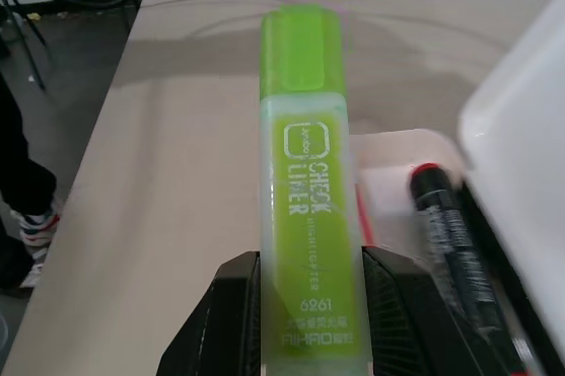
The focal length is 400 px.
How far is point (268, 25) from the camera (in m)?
0.113
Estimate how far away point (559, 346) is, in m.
0.134
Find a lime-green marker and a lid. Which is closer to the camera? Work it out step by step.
Lime-green marker: pixel (314, 315), depth ≈ 8.6 cm
Lid: pixel (300, 34), depth ≈ 11.0 cm
Depths: 8.6 < 11.0
Closer: lime-green marker
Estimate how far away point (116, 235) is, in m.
0.193
